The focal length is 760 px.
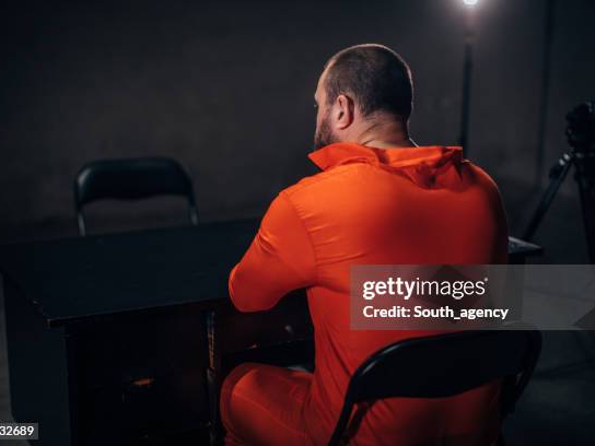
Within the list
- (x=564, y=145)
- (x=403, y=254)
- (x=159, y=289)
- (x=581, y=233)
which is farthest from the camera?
(x=564, y=145)

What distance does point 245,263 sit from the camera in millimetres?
1647

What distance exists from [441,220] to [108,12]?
14.2 feet

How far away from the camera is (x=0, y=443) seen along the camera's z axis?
252 cm

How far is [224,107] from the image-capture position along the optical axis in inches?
226

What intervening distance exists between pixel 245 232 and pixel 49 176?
10.7 ft

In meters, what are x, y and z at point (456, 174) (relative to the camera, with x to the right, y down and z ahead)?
(0.32, -0.10, 1.52)

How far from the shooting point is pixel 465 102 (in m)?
5.18

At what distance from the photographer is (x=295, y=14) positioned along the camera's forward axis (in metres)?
5.78

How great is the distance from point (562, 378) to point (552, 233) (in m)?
2.25

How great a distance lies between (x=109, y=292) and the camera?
6.26ft

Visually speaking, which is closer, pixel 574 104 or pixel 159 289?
pixel 159 289

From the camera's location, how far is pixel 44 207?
17.6 ft

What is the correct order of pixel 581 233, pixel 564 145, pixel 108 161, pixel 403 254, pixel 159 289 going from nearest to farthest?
pixel 403 254
pixel 159 289
pixel 108 161
pixel 581 233
pixel 564 145

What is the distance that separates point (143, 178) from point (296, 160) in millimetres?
2874

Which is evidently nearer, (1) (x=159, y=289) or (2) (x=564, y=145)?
(1) (x=159, y=289)

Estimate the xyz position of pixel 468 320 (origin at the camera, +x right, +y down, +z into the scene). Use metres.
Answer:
(0.34, 0.20, 1.53)

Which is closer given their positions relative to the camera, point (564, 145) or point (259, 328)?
point (259, 328)

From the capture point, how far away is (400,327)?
4.84 feet

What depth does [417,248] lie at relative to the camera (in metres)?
1.46

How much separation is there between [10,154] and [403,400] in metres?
4.36

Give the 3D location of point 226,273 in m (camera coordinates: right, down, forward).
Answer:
(-0.19, 0.14, 2.07)

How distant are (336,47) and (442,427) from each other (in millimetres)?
4776
